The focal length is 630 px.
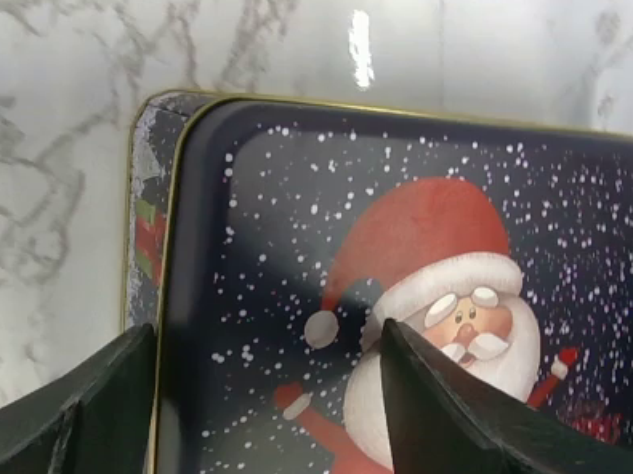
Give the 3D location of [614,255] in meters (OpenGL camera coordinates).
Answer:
(0.087, -0.006, -0.190)

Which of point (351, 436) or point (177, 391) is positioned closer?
point (177, 391)

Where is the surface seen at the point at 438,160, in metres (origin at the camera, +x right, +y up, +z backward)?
(0.028, 0.017, -0.148)

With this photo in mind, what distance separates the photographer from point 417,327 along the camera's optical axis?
158 mm

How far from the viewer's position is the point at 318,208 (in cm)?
13.4

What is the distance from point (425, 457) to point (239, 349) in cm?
4.5

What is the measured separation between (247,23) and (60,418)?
129 millimetres

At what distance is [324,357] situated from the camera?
145mm

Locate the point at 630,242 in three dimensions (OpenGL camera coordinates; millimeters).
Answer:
(93, -2, -192)

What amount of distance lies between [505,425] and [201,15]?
0.135 metres

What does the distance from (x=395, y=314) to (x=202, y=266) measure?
5.2cm

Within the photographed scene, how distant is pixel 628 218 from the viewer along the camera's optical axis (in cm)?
19.0

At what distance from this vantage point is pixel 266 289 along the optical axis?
0.132 metres

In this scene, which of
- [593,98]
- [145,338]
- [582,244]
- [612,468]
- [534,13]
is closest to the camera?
[612,468]

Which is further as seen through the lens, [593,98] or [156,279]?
[593,98]

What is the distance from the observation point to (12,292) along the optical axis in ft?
0.549

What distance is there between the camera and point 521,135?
162 mm

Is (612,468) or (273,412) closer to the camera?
(612,468)

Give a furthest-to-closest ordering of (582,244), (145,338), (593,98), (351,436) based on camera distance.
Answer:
(593,98) → (582,244) → (351,436) → (145,338)

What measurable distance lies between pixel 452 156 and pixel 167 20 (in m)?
0.084

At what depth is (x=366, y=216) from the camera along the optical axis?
0.141m

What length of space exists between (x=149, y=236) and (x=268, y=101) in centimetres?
4.2

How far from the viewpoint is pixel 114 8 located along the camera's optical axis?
162mm
